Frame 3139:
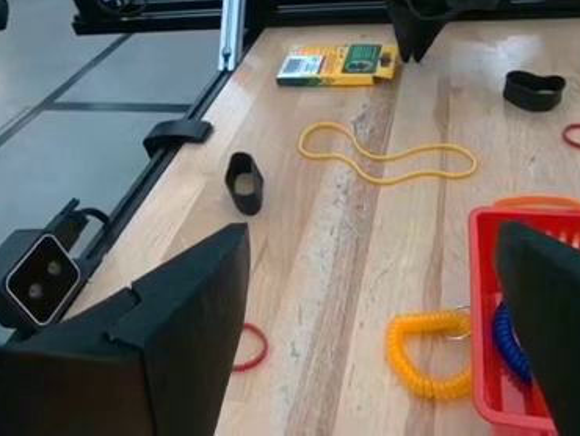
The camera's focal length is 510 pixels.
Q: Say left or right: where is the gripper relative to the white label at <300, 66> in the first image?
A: Right.
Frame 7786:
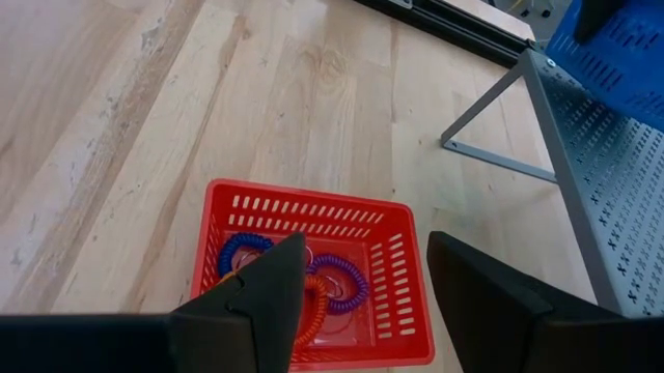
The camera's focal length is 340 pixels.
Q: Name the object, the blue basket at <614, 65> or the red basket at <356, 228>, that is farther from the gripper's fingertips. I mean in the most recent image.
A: The blue basket.
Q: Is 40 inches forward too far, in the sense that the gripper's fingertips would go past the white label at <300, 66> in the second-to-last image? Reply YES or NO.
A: YES.
